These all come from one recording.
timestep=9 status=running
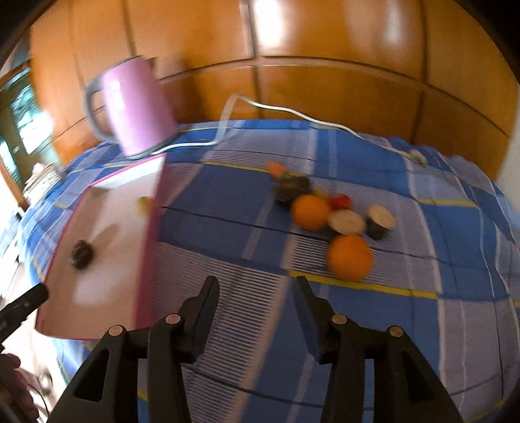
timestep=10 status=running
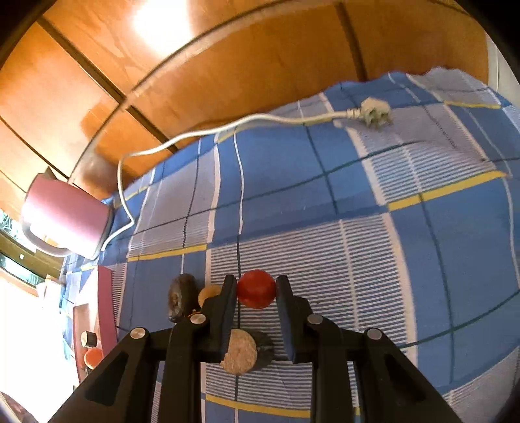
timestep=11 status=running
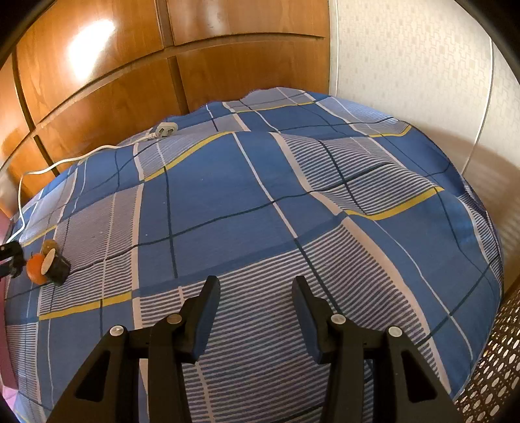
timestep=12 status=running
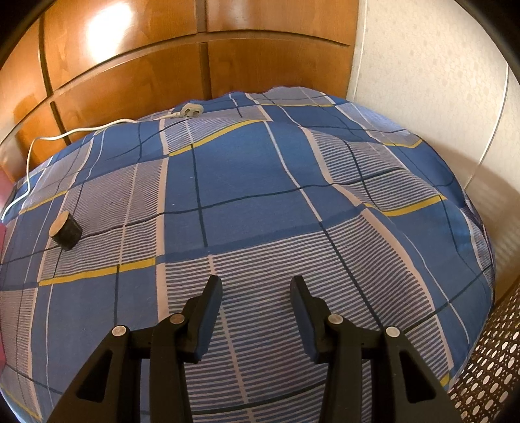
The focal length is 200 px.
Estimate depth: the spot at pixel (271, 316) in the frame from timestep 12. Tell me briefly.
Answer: It's roughly 11.4 cm from the lens.
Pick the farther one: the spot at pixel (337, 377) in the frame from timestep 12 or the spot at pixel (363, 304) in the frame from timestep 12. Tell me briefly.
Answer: The spot at pixel (363, 304) in the frame from timestep 12 is farther.
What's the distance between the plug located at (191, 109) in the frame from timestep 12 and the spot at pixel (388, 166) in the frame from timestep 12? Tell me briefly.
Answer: Somewhere around 30.0 cm.
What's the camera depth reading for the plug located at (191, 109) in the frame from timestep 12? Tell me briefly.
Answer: Looks like 28.0 cm.
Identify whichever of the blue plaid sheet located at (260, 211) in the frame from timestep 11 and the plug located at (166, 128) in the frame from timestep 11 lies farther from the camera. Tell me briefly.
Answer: The plug.
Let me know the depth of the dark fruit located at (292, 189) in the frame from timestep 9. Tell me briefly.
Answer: It's about 21.9 cm away.
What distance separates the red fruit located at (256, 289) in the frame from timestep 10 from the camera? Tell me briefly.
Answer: Maybe 10.5 cm.
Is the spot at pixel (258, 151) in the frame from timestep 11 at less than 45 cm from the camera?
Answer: yes
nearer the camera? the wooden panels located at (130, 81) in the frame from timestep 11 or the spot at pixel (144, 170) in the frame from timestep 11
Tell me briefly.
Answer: The spot at pixel (144, 170) in the frame from timestep 11 is in front.
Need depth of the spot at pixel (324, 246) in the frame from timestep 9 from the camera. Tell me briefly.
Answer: Around 19.2 cm.
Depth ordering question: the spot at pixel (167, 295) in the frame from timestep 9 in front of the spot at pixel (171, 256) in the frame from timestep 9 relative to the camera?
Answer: yes
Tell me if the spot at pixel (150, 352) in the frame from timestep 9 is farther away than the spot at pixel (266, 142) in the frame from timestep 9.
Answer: no
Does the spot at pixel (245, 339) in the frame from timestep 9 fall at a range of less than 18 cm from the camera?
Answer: yes
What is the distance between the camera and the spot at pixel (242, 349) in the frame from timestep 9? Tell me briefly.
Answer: The depth is 13.0 cm.
